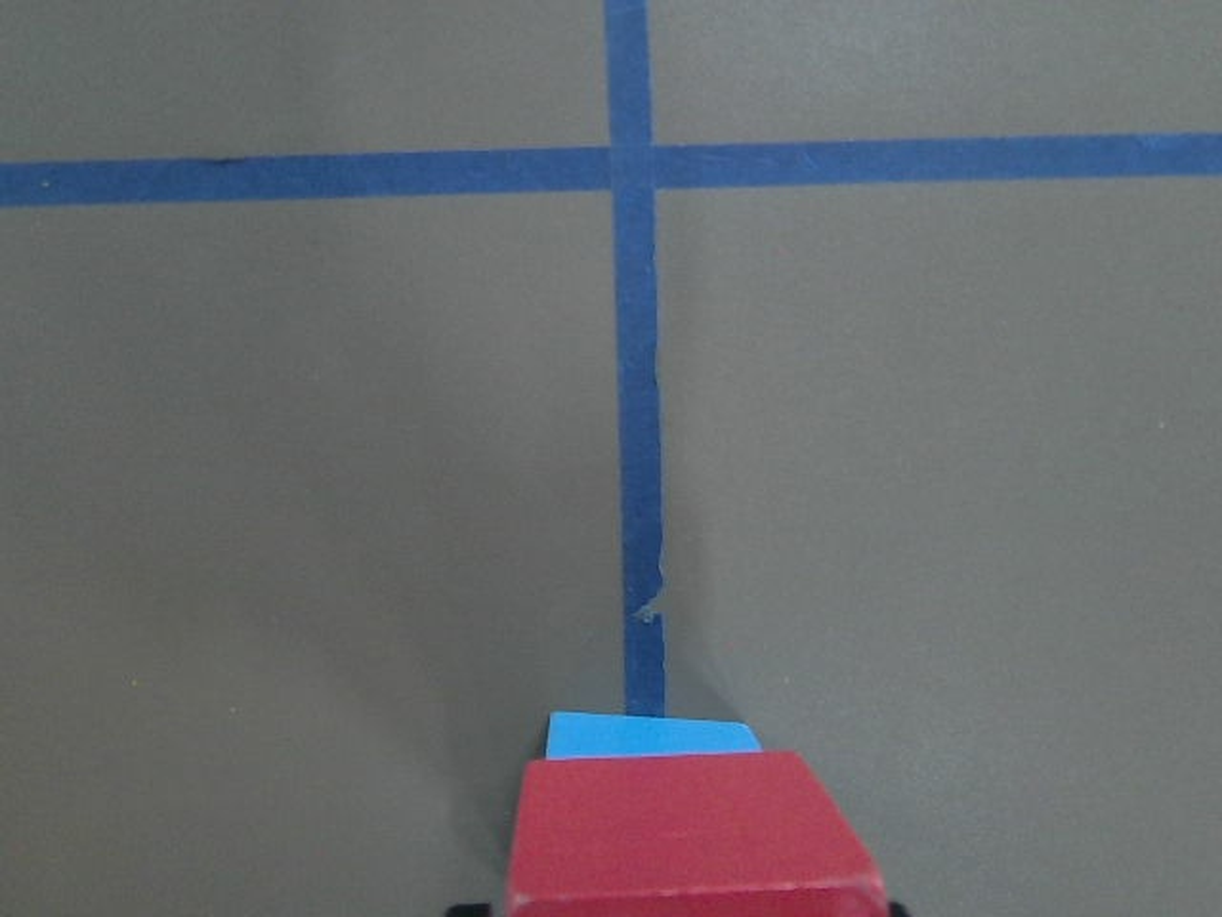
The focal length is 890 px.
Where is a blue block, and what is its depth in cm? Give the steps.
Position in the image: (646, 736)
Edge pixels: (548, 735), (753, 735)
Span in the image = 753 - 548 = 205 px
Real span ≈ 4.9 cm
Distance from the camera = focal length × real span / span in the image = 890 × 4.9 / 205 = 21.3 cm
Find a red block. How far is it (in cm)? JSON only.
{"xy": [686, 831], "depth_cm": 13.3}
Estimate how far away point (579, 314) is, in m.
0.21
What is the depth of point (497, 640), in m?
0.21
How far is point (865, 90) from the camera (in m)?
0.21
